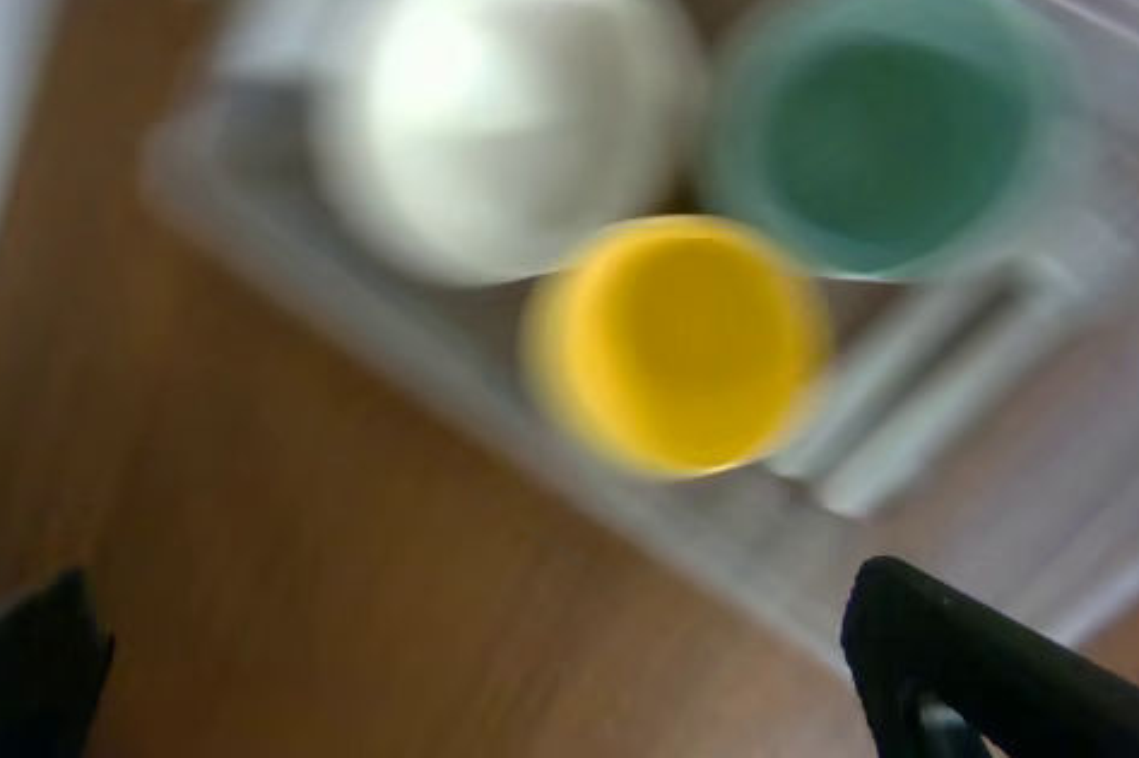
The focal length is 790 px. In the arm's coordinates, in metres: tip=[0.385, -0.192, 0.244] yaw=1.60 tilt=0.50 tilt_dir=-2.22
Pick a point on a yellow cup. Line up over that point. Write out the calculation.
Yellow cup: pixel (677, 328)
Spot straight below the gripper: (685, 366)
Gap right in the image: about -0.003 m
Gap up in the image: about 0.011 m
Image right, in the arm's axes = (cos(yaw), sin(yaw)) = (cos(1.60), sin(1.60)) = (-0.029, 1.000)
Image up, in the arm's axes = (-sin(yaw), cos(yaw)) = (-1.000, -0.029)
Move = gap right * image right + gap up * image up = -0.003 * (-0.029, 1.000) + 0.011 * (-1.000, -0.029) = (-0.011, -0.003) m
Target = tip + move = (0.385, -0.192) + (-0.011, -0.003) = (0.374, -0.195) m
Distance to move = sqrt((-0.011)^2 + (-0.003)^2) = 0.011 m
Lined up already (within 0.02 m)? 0.011 < 0.02, so yes
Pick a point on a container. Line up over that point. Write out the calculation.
Container: pixel (1094, 482)
Spot straight below the gripper: (685, 366)
Gap right in the image: about 0.136 m
Gap up in the image: about -0.048 m
Image right, in the arm's axes = (cos(yaw), sin(yaw)) = (cos(1.60), sin(1.60)) = (-0.029, 1.000)
Image up, in the arm's axes = (-sin(yaw), cos(yaw)) = (-1.000, -0.029)
Move = gap right * image right + gap up * image up = 0.136 * (-0.029, 1.000) + (-0.048) * (-1.000, -0.029) = (0.044, 0.137) m
Target = tip + move = (0.385, -0.192) + (0.044, 0.137) = (0.429, -0.055) m
Distance to move = sqrt(0.044^2 + 0.137^2) = 0.144 m
Lined up already (within 0.02 m)? 0.144 >= 0.02, so no
